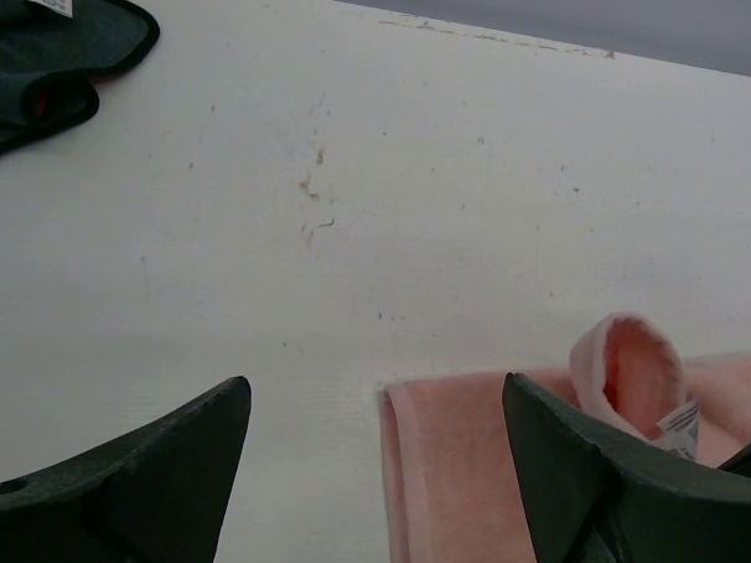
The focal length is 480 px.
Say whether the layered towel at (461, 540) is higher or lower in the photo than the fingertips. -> lower
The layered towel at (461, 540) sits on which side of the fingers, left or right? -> right
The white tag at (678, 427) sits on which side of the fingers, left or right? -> right
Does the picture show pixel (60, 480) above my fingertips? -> no
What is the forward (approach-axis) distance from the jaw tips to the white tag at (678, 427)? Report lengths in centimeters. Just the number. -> 3.5
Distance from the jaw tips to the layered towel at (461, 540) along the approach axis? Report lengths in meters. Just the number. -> 0.020
